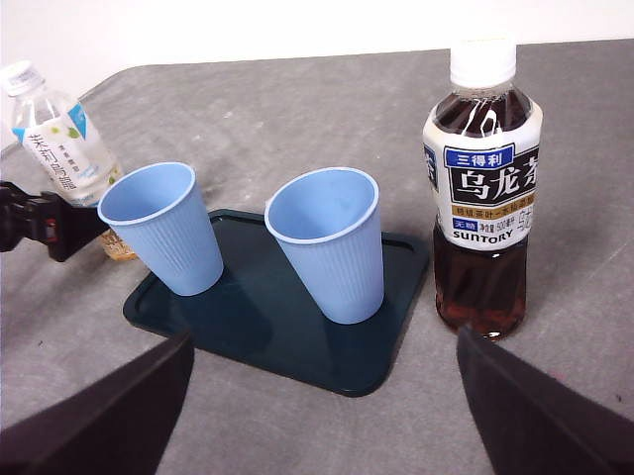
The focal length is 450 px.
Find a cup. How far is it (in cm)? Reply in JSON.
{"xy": [155, 197], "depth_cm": 41.6}
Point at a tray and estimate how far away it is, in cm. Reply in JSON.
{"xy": [259, 319], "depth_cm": 38.8}
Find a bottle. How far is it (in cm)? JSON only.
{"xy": [480, 133], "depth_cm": 21.9}
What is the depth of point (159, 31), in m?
0.87
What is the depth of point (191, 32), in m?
0.85
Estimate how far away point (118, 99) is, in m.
0.86
